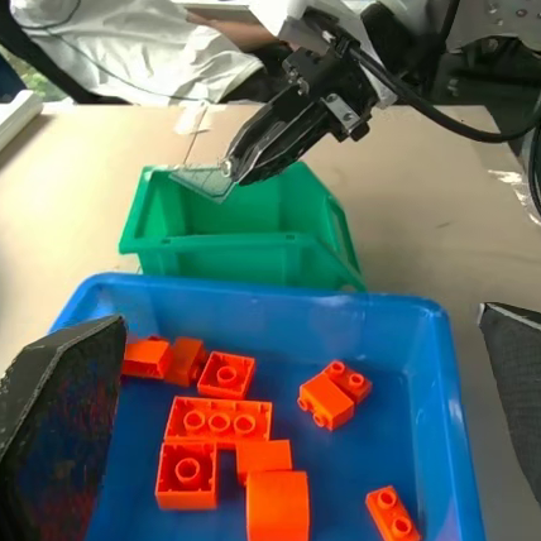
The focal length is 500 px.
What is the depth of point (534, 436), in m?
0.081
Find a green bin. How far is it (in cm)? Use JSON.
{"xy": [263, 247], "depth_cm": 31.4}
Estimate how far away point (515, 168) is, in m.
0.514
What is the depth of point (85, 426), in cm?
7.7
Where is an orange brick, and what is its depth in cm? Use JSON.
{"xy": [257, 455], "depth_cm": 26.7}
